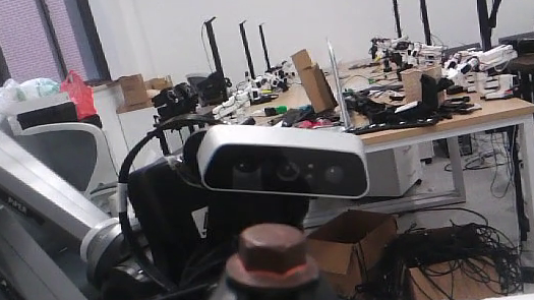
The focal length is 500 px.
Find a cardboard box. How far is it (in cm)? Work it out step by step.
Location: (133, 87)
Edge pixels: (129, 77), (137, 104)
Size in the image = sqrt((137 - 129)^2 + (104 - 77)^2) = 28 px
Actual size: about 26.0 cm
Depth = focal length * actual size / size in the image = 500 * 26.0 / 28 = 464.3 cm
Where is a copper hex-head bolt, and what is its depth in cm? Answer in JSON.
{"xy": [272, 260], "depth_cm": 10.6}
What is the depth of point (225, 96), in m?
3.019
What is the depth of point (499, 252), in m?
1.906
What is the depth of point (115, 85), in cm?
466.8
